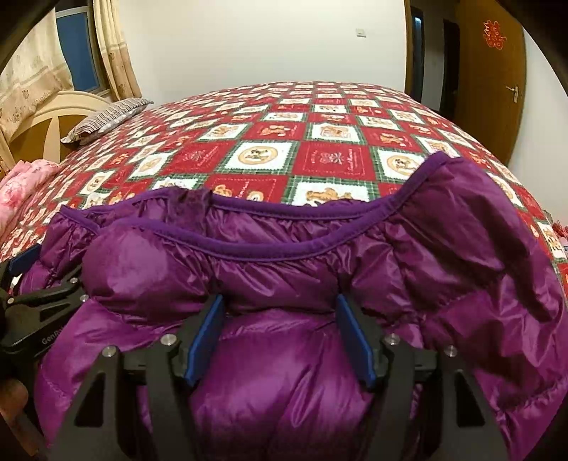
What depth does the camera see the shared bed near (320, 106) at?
About 44.9 centimetres from the camera.
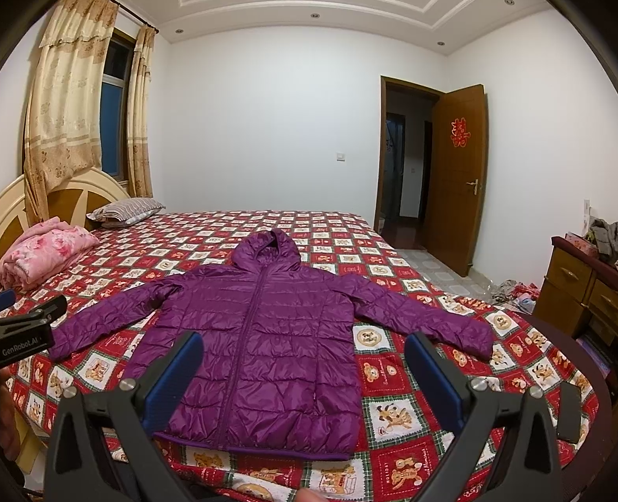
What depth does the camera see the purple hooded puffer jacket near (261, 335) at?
About 42.1 centimetres from the camera.
